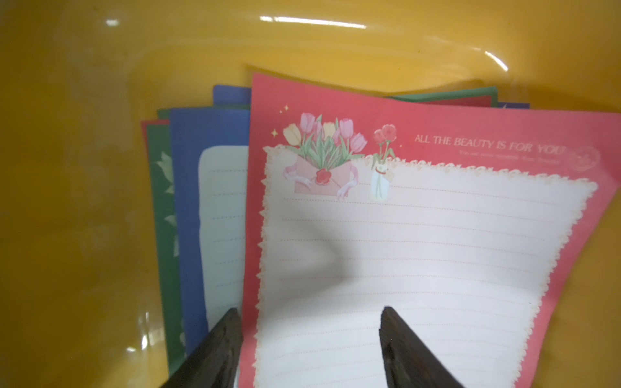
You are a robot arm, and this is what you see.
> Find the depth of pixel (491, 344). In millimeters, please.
126mm
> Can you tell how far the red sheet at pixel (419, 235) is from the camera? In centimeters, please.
11cm
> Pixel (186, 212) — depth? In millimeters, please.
89mm
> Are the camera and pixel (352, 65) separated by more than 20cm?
no
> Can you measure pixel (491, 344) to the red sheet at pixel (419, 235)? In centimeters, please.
8cm
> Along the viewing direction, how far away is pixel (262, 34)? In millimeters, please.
91mm
